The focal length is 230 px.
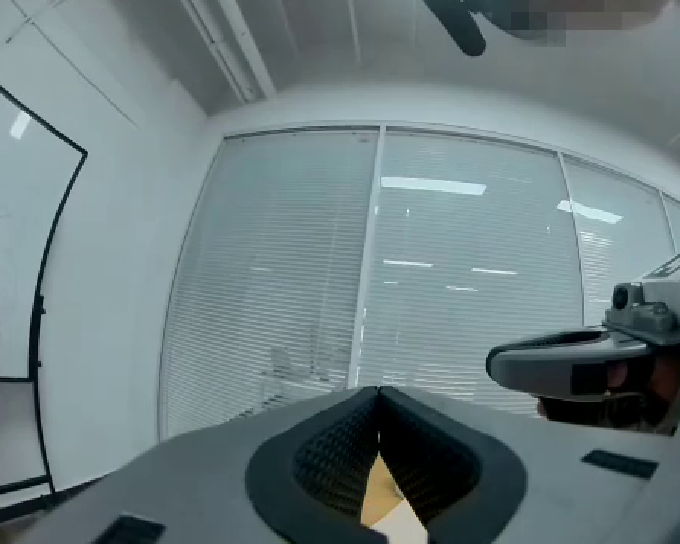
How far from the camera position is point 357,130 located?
1.329 metres

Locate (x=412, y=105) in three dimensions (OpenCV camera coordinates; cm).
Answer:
(45.3, -113.1, 130.8)

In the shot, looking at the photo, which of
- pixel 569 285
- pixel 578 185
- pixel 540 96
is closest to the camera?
pixel 569 285

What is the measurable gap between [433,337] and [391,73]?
1899 millimetres

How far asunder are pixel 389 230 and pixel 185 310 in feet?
4.127

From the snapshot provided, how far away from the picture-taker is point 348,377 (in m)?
1.001

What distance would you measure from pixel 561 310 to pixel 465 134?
45.97 inches

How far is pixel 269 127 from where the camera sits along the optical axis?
4.786 feet

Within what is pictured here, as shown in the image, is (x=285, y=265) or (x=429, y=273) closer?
(x=429, y=273)

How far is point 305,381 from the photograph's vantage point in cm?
103.6

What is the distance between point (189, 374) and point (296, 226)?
1.043 meters

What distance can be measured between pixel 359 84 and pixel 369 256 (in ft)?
4.505

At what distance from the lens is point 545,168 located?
1.029 metres

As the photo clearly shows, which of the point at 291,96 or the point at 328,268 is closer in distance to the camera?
the point at 328,268

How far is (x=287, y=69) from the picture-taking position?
1660mm

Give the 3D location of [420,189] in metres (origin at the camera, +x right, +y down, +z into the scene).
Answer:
(0.420, -0.447, 1.145)

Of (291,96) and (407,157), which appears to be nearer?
(407,157)

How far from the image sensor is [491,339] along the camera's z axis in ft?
2.983

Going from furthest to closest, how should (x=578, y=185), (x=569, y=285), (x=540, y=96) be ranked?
(x=540, y=96) → (x=578, y=185) → (x=569, y=285)

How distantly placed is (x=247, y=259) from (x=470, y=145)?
146.3 cm

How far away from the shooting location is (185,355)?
47.34 inches

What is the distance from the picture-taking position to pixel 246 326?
3.813 feet

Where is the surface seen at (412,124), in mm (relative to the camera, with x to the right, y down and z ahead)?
(423, -926, 1241)
